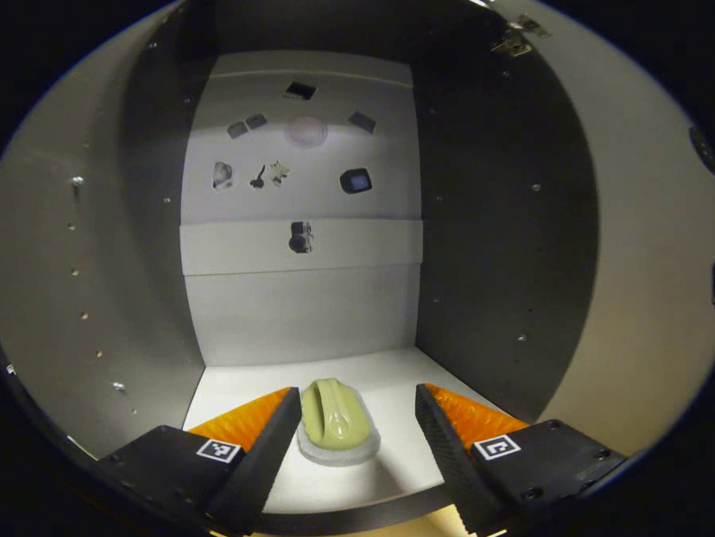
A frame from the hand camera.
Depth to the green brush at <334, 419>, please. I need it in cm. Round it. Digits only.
19
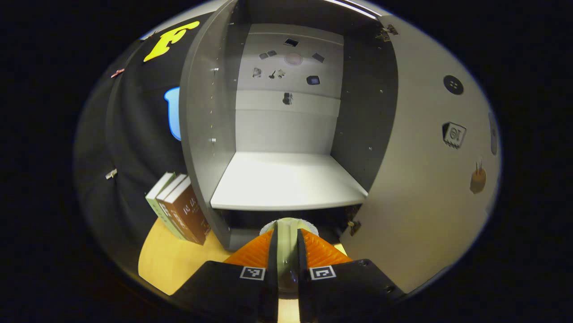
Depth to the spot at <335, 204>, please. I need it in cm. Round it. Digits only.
28
